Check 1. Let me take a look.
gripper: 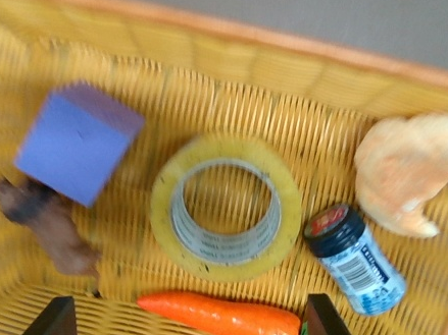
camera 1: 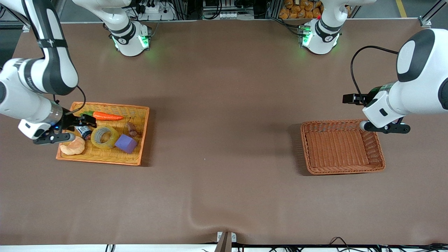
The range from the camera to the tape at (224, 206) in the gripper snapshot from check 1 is 33.3 centimeters.
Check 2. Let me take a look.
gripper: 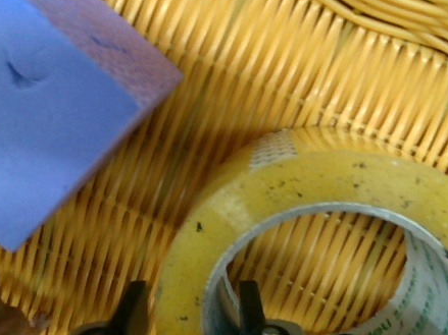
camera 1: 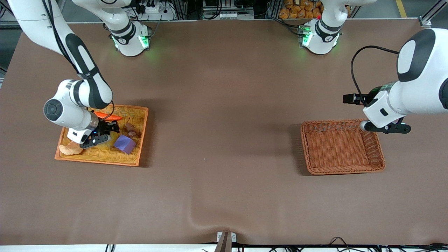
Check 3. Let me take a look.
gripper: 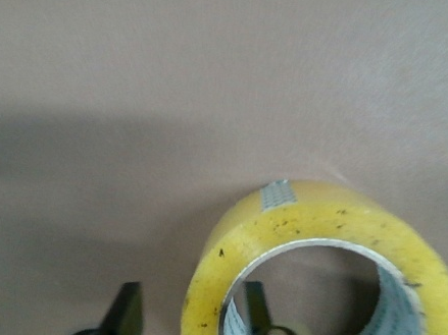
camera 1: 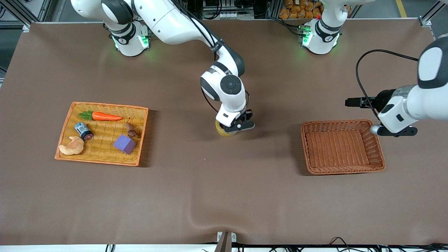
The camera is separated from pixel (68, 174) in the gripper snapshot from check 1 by 26.7 centimeters.
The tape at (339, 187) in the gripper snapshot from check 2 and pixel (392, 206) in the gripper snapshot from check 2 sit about 1.6 centimeters from each other.
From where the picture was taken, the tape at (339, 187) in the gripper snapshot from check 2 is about 11.2 centimeters away.
